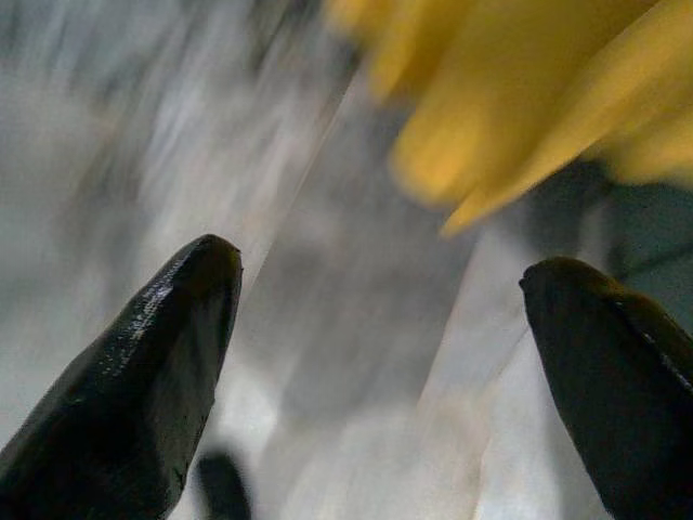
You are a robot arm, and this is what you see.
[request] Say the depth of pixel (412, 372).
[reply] About 67 centimetres.
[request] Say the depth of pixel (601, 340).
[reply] About 7 centimetres.
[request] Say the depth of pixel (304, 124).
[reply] About 74 centimetres.
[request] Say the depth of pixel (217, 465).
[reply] About 60 centimetres.
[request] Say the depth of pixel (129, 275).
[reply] About 64 centimetres.
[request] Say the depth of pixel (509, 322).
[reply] About 72 centimetres.
